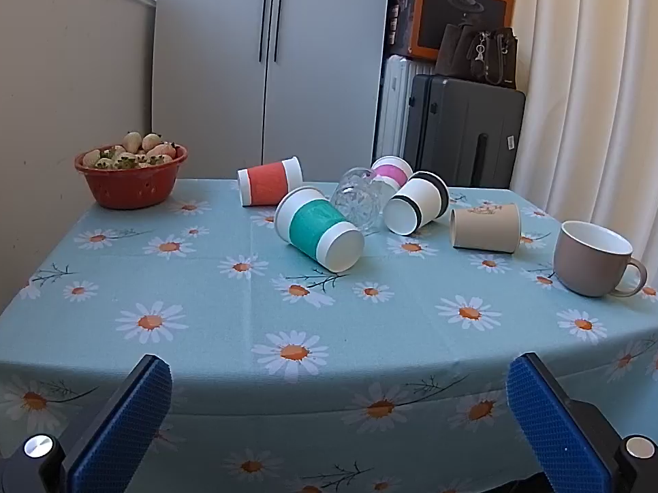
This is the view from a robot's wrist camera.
To widen the gap between the beige paper cup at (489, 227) and the taupe mug by nudging only the taupe mug, which side of the taupe mug do you touch, right or left, in the camera's view?
=> left
Horizontally speaking, is the taupe mug between the beige paper cup and the left edge of the image?
=> no
